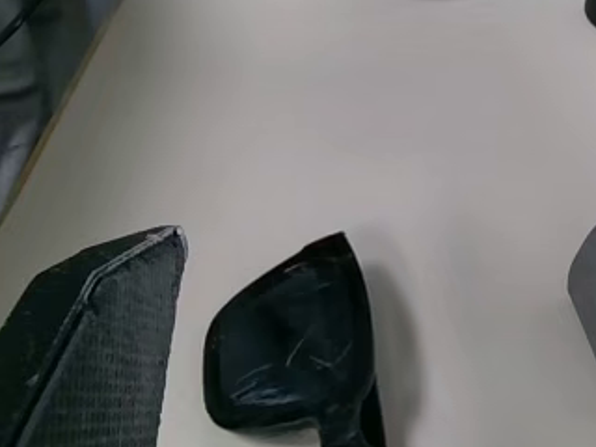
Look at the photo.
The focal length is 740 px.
The spot at (41, 349) — depth? Answer: 0.068m.
The spot at (67, 429) — depth? Answer: 0.067m.
The spot at (470, 75) — depth? Answer: 0.346m.
The spot at (79, 211) — depth? Answer: 0.279m.
The spot at (4, 351) — depth? Answer: 0.068m.
The spot at (483, 209) — depth? Answer: 0.274m.
